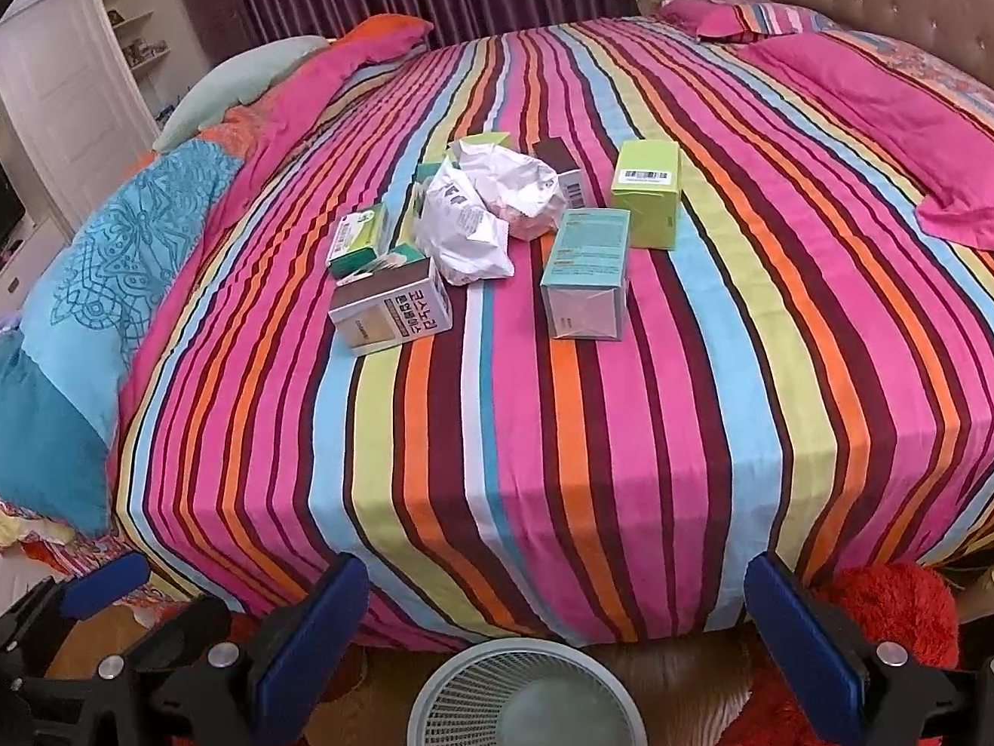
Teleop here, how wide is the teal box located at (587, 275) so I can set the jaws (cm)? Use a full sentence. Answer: The estimated width of the teal box located at (587, 275) is 4.9 cm.
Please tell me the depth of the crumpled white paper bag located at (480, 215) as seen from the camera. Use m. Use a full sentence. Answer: The z-distance from the camera to the crumpled white paper bag located at (480, 215) is 0.305 m.
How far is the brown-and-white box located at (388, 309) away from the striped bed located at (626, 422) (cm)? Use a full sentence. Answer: The striped bed located at (626, 422) lies at a distance from the brown-and-white box located at (388, 309) of about 17.7 cm.
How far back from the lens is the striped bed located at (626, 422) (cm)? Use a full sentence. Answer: The camera is separated from the striped bed located at (626, 422) by 26.5 cm.
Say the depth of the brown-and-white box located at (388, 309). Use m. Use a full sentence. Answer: In this image, the depth of the brown-and-white box located at (388, 309) is roughly 0.295 m.
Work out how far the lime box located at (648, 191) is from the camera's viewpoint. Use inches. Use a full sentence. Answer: The depth of the lime box located at (648, 191) is 11.5 in.
